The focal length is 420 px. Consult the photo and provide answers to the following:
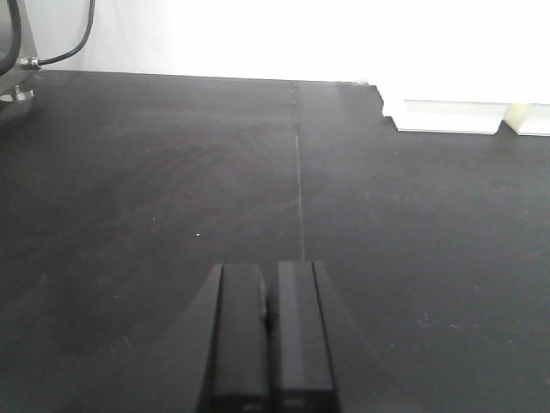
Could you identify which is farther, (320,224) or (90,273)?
(320,224)

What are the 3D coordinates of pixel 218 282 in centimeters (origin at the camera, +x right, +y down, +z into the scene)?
(-1.2, 2.3, 10.2)

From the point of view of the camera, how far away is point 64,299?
30.7cm

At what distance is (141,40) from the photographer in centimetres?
73.4

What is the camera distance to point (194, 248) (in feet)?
1.175

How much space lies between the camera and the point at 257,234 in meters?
0.376

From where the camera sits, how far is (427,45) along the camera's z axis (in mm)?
705

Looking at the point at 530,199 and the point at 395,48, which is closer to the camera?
the point at 530,199

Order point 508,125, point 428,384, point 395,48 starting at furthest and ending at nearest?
point 395,48 → point 508,125 → point 428,384

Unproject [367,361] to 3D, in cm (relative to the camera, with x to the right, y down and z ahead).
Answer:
(1.8, 3.1, 7.5)

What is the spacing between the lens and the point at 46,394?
0.812ft

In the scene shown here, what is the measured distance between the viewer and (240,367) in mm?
77

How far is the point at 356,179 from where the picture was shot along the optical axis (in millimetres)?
461

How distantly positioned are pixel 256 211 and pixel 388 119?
296 mm

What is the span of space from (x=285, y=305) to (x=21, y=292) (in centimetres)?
29.1

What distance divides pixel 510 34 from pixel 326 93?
1.024 feet

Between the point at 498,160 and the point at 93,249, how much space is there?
457 millimetres

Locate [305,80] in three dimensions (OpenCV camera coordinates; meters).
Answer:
(0.069, -0.191, 0.759)

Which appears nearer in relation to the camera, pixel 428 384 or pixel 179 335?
pixel 179 335

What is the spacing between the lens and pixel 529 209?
0.430 m

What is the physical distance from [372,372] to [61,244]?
1.131ft

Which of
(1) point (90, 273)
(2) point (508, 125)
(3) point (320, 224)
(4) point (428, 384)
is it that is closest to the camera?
(4) point (428, 384)

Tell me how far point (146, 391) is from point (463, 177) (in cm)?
47.4
